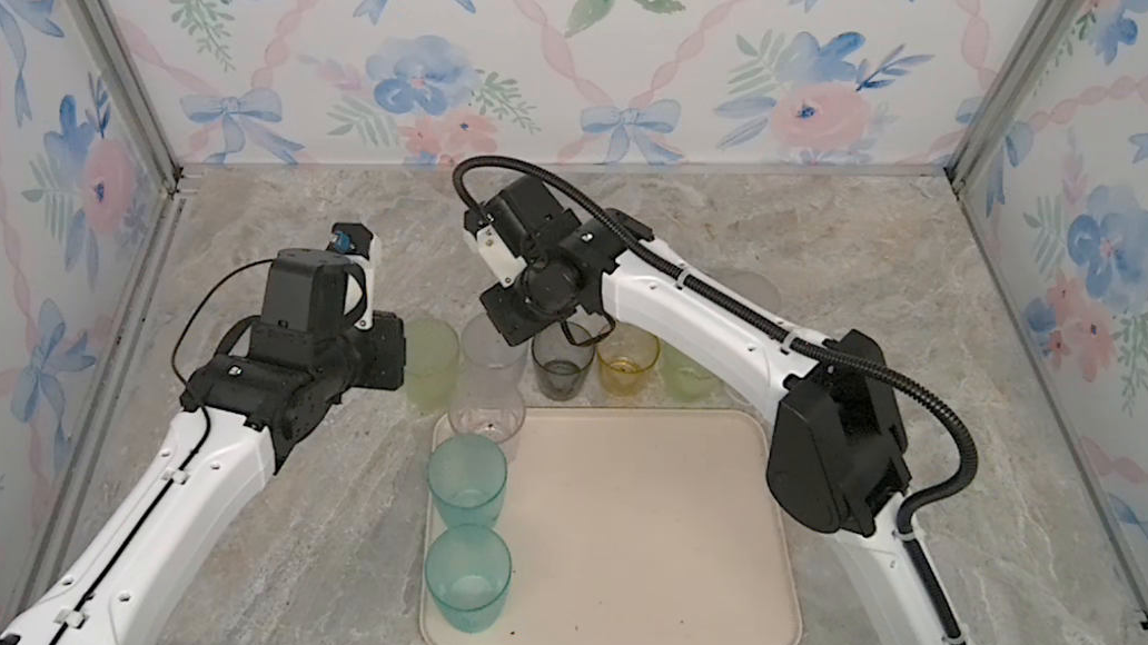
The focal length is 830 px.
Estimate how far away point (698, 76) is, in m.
1.165
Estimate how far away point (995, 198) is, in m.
1.222
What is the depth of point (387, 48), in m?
1.127
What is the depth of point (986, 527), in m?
0.908
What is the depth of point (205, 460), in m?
0.521
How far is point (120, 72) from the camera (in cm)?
111.1
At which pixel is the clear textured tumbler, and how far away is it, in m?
(493, 407), 0.956 m
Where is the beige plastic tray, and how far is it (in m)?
(662, 536), 0.890 m
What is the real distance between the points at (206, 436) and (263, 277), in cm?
61.1
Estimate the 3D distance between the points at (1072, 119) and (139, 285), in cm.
126.3
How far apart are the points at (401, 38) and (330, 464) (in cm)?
56.0
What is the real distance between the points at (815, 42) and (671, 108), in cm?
21.3
